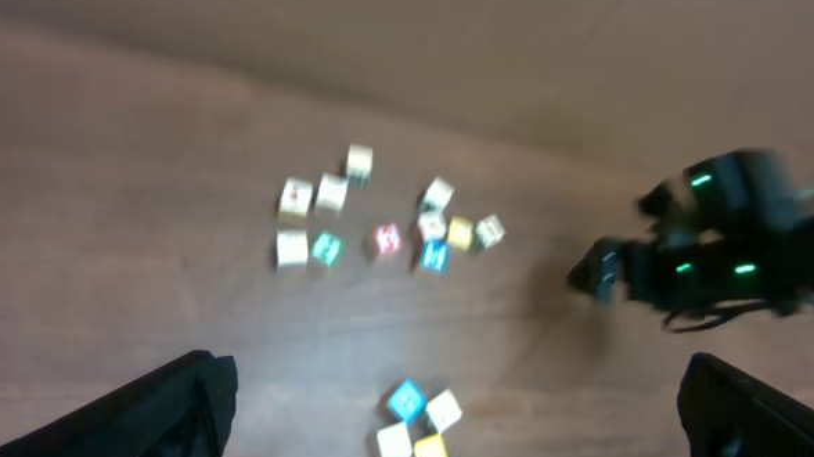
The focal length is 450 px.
Question: How far ahead of the fingertips, along the approach axis, is the pale picture cube at 393,439? Report lengths in inches.
Answer: 8.9 in

Question: Give the end-effector-frame move to the blue cube at 406,403, all three parts. Report lengths in inches.
Answer: 1.3 in left, 11.6 in down and 10.0 in forward

Question: Robot, is the yellow cube at 425,446 under 7.5 in from your finger tips?
Answer: no

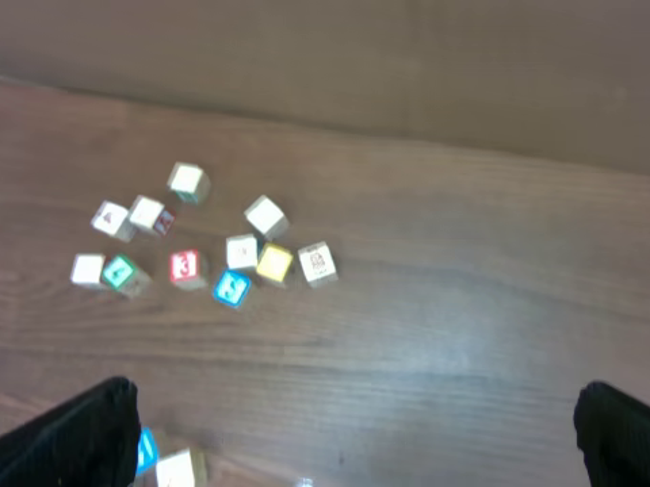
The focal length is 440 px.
Question: How far ahead of the fingertips, along the approach axis, is the yellow cube? Report lengths in inches.
Answer: 13.0 in

